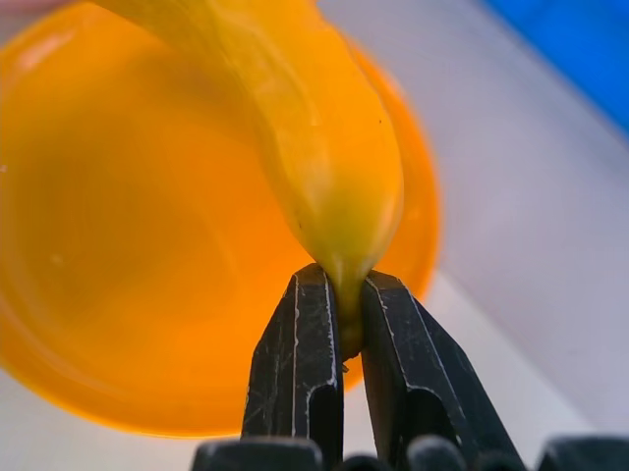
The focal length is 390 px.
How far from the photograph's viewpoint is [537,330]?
0.692 ft

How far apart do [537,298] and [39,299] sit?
0.243 meters

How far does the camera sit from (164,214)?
0.175 m

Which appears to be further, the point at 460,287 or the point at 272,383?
the point at 460,287

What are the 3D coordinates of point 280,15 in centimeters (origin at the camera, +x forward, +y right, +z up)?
(10.3, -0.8, 5.9)

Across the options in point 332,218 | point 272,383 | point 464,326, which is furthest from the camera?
point 464,326

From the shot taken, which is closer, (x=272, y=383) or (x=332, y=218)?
(x=272, y=383)

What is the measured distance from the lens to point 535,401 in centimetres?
19.7

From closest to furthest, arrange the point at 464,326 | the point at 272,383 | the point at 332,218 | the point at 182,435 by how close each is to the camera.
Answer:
the point at 272,383
the point at 332,218
the point at 182,435
the point at 464,326

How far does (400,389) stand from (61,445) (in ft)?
0.457

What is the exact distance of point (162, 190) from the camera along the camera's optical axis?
17.8cm

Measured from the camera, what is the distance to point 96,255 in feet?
0.530

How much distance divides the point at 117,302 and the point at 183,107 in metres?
0.098

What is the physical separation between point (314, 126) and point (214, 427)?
117 millimetres

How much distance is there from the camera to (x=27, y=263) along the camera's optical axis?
15.2cm

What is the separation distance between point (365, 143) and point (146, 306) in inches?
4.58

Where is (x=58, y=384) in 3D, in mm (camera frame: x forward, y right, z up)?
(142, -93, -55)

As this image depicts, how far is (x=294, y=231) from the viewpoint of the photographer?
0.099 m

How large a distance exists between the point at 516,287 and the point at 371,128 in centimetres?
16.4

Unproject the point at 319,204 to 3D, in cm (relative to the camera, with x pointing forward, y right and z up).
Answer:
(9.2, 0.2, 0.7)

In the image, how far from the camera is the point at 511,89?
0.273m

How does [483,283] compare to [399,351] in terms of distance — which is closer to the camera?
[399,351]

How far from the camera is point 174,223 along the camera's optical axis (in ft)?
0.573
